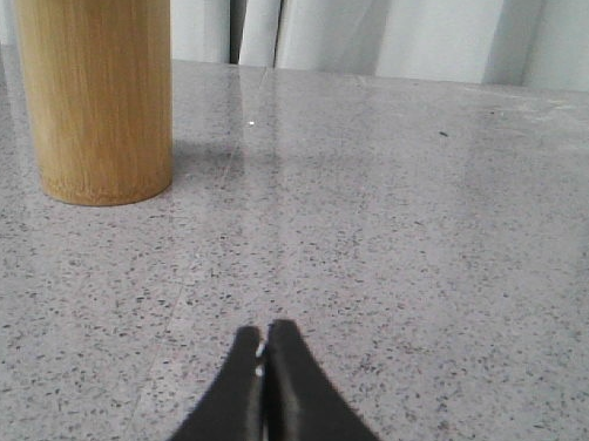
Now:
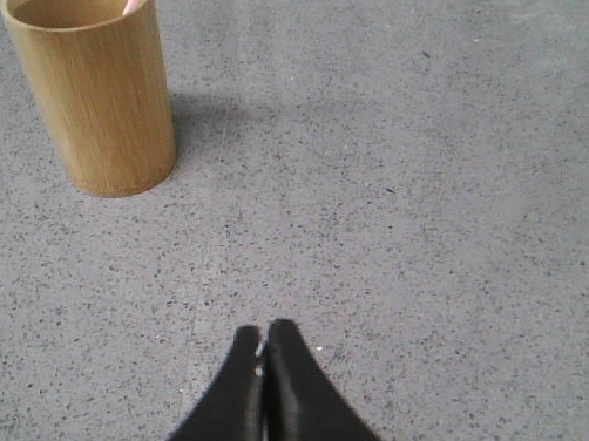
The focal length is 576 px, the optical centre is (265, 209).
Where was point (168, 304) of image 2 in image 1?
[138, 299]
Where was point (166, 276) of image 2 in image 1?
[140, 274]
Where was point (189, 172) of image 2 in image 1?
[183, 194]
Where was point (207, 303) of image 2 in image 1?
[189, 302]
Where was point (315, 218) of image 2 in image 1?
[330, 239]
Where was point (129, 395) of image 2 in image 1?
[63, 389]
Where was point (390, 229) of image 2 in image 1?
[422, 253]
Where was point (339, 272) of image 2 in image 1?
[362, 286]
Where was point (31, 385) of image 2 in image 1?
out of view
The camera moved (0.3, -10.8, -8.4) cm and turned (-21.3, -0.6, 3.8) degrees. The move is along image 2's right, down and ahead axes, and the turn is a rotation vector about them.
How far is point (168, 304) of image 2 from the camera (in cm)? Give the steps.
Same point in image 1: (138, 299)
Lens distortion: small
Without the rotation = (138, 299) rotated by (21.3, 0.6, -3.8) degrees = (142, 91)
Disparity in y = 91 − 304 = -213 px
Pixels from centre = 91 − 209 = -118 px
Depth = (focal length × move down − pixels from centre × move ahead) ÷ disparity = (576 × (-10.8) − (-118) × (-8.4)) ÷ (-213) = (-6220.8 − 991.2) ÷ (-213) = -7212 ÷ (-213) = 33.9 cm
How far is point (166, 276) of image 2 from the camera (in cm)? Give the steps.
Same point in image 1: (140, 274)
Lens distortion: small
Without the rotation = (140, 274) rotated by (21.3, 0.6, -3.8) degrees = (141, 65)
Disparity in y = 65 − 276 = -211 px
Pixels from centre = 65 − 209 = -144 px
Depth = (focal length × move down − pixels from centre × move ahead) ÷ disparity = (576 × (-10.8) − (-144) × (-8.4)) ÷ (-211) = (-6220.8 − 1209.6) ÷ (-211) = -7430.4 ÷ (-211) = 35.2 cm
